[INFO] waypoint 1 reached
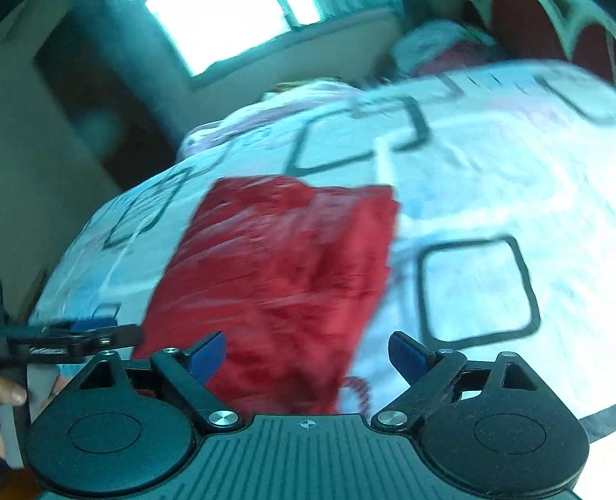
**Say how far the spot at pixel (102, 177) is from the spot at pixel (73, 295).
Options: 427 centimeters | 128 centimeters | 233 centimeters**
233 centimeters

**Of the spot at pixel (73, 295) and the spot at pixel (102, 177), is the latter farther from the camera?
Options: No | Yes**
Yes

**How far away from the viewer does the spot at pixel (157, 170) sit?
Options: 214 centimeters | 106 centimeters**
214 centimeters

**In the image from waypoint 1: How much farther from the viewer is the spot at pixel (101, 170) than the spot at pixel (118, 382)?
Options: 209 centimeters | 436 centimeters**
209 centimeters

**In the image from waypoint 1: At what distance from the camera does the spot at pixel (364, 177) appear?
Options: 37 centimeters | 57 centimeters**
37 centimeters

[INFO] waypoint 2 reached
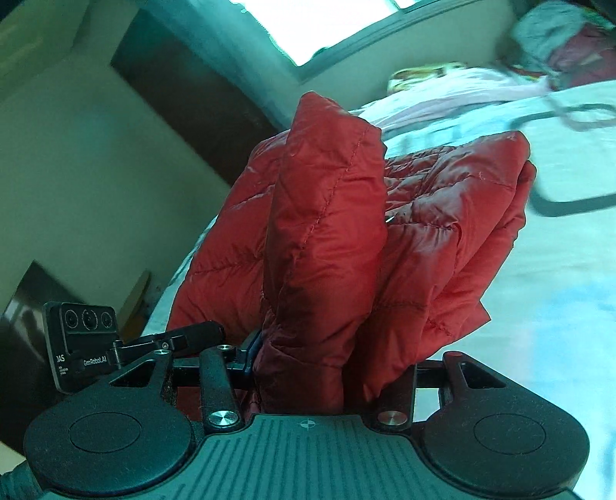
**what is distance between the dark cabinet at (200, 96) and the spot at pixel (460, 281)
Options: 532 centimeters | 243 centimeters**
243 centimeters

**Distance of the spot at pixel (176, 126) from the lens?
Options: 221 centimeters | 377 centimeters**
221 centimeters

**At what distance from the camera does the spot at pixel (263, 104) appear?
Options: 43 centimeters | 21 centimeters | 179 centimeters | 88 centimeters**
179 centimeters

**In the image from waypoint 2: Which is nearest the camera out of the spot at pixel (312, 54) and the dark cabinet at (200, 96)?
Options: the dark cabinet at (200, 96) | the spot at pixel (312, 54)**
the spot at pixel (312, 54)

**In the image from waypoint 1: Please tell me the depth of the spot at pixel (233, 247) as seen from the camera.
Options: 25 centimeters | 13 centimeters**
25 centimeters

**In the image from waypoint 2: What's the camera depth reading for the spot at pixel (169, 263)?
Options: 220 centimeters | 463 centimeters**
220 centimeters

